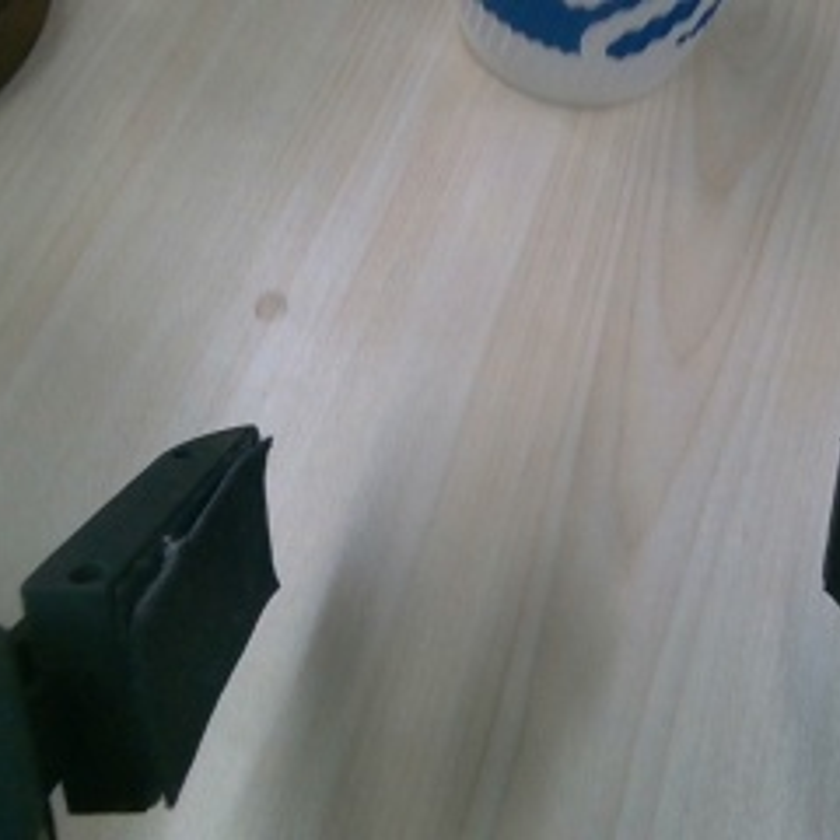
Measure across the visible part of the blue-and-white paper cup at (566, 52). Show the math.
Actual size ≈ 4.7 cm
Edges: (474, 52), (687, 52)
Size in the image = 687 - 474 = 213 px
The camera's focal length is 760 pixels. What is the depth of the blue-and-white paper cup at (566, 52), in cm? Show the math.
Depth = focal length × actual size / size in the image = 760 × 4.7 / 213 = 16.8 cm
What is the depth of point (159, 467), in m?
0.081
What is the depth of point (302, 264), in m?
0.153
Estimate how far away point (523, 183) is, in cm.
16.5
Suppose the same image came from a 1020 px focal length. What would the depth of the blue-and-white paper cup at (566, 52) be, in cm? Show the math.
Depth = focal length × actual size / size in the image = 1020 × 4.7 / 213 = 22.5 cm
